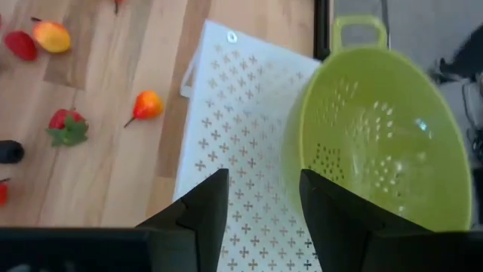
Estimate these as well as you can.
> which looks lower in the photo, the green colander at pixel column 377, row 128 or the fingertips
The fingertips.
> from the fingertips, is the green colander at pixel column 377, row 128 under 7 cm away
No.
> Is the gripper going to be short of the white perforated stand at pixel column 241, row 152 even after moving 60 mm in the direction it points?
Yes.
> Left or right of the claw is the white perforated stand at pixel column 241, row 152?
Left.
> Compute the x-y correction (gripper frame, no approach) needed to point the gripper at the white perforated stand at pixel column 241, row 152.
1.1 cm left, 2.1 cm down.
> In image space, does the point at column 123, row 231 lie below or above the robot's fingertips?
Below.
